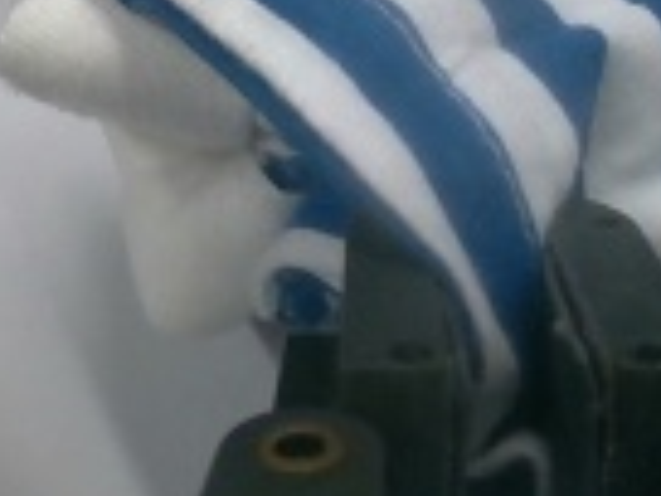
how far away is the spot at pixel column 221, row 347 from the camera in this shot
Roughly 182 millimetres
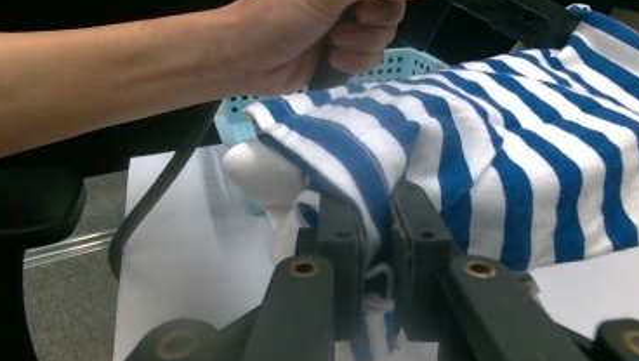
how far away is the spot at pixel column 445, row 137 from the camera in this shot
Roughly 121 millimetres
